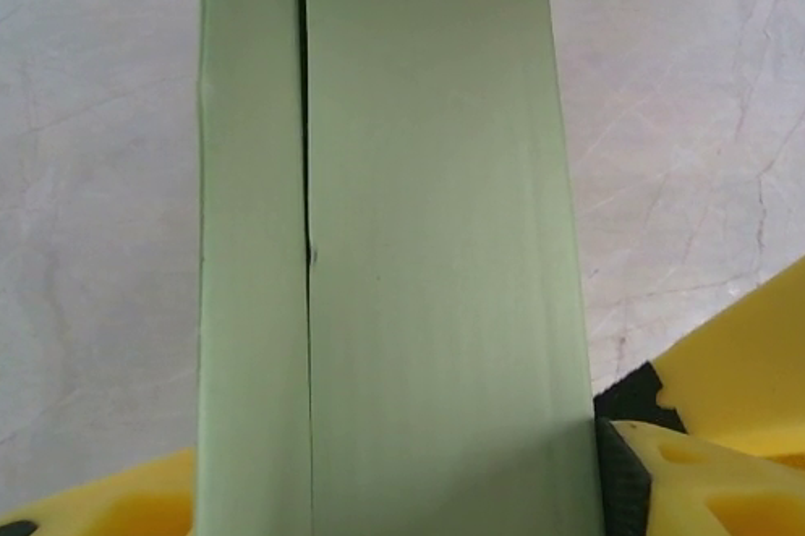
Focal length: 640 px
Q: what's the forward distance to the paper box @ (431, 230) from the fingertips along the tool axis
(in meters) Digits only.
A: 0.012
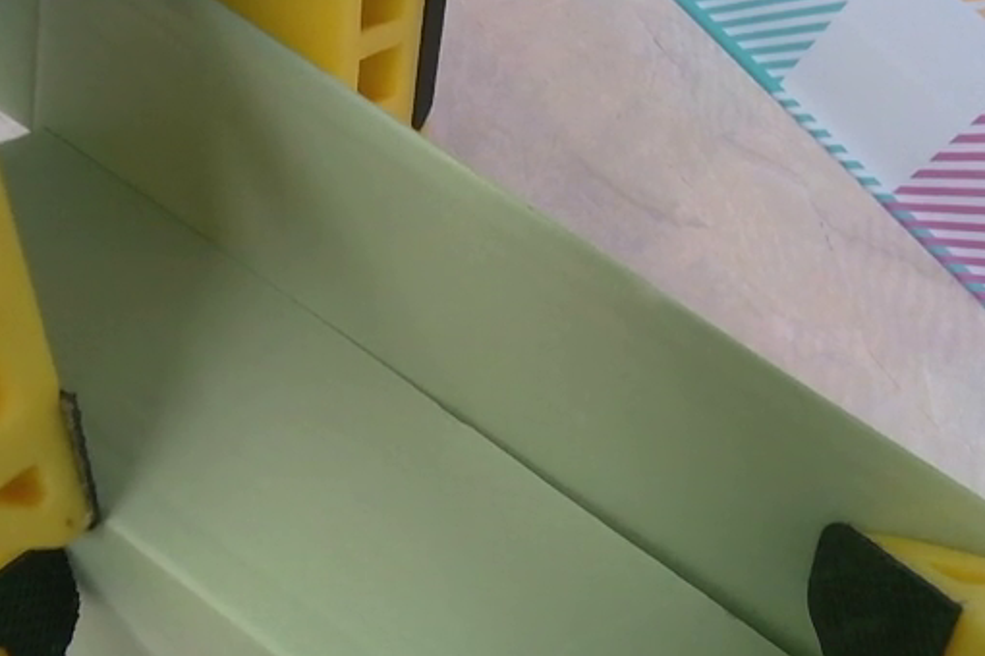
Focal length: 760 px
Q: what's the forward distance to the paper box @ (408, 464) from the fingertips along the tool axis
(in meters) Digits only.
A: 0.009
